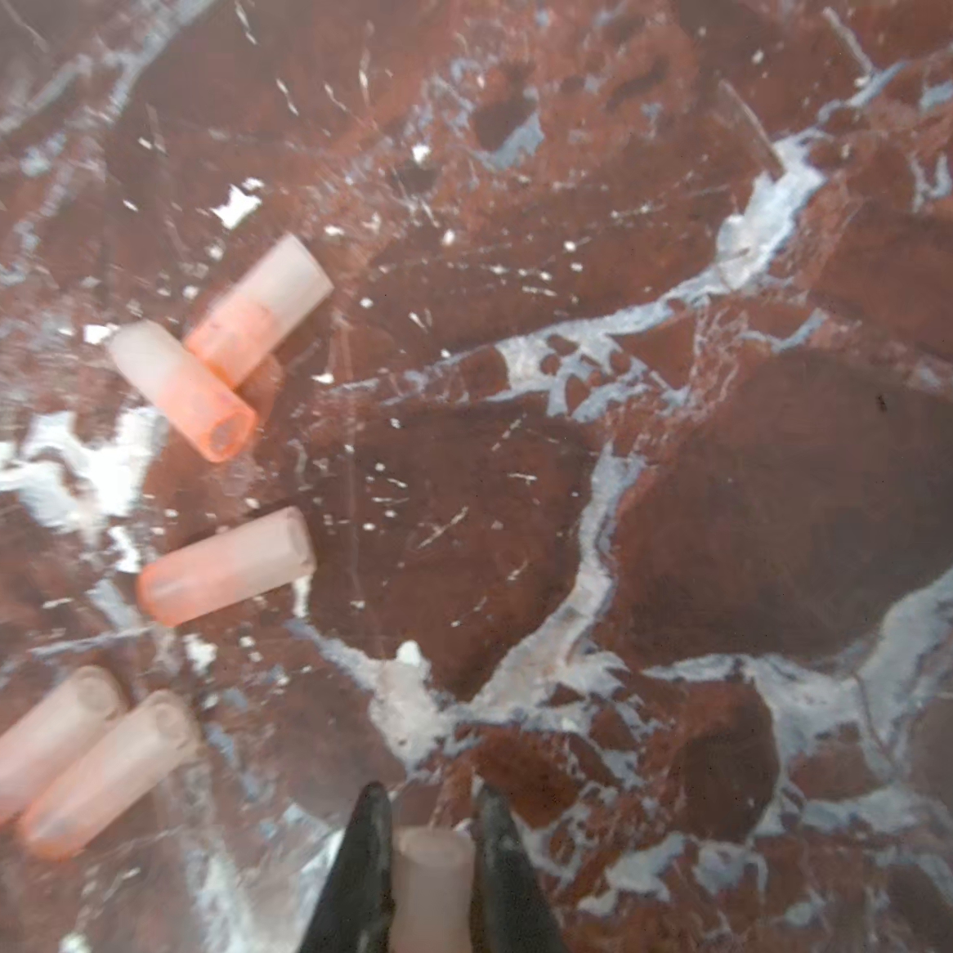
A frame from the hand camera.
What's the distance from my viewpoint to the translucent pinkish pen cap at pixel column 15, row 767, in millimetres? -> 122 mm.
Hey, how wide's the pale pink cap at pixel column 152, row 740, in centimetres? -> 1.4 cm.
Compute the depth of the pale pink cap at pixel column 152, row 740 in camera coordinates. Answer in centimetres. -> 11.7 cm.
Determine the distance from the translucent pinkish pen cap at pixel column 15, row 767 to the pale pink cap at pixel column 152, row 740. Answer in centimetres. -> 3.4 cm.
